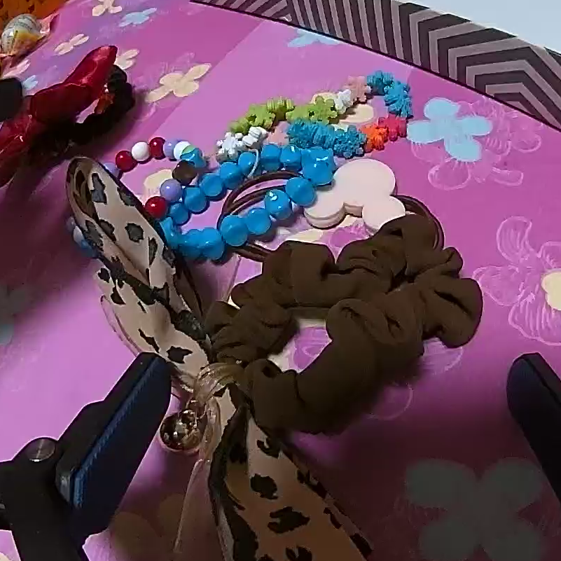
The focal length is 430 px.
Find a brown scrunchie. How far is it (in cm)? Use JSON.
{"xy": [396, 290], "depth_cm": 11.8}
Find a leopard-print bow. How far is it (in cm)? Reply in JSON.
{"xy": [294, 555], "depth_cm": 6.4}
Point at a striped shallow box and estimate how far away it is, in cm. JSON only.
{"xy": [528, 78], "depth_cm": 16.5}
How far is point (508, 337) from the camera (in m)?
0.122
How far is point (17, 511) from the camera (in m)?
0.046
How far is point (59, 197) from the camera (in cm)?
19.2
